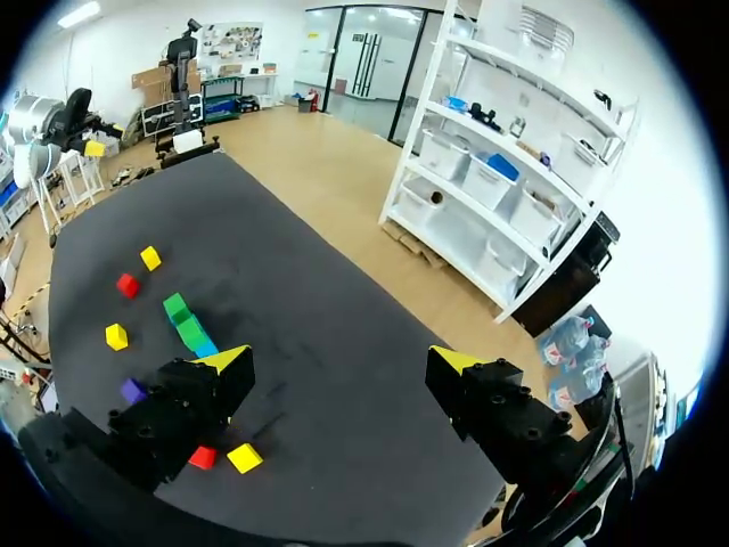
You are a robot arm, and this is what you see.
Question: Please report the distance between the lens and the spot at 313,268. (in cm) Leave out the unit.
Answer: 44.5

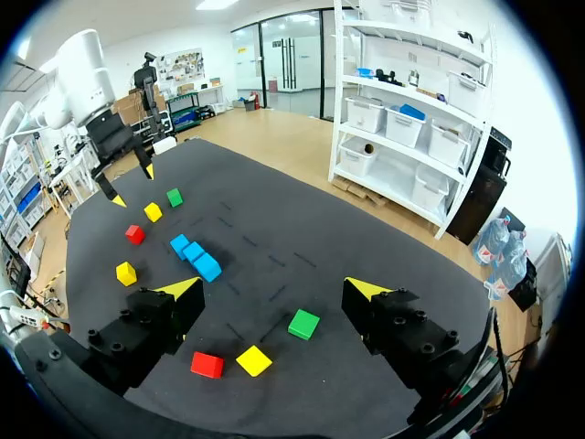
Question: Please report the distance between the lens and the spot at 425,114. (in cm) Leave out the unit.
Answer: 106.6

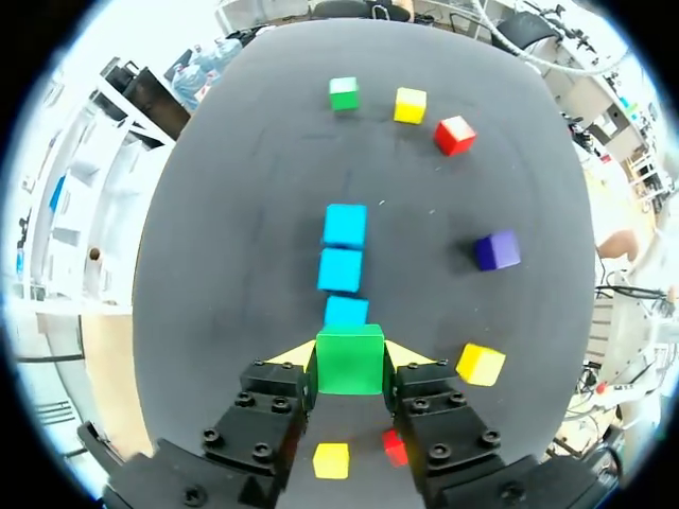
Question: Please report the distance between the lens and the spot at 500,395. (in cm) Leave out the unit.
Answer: 17.0

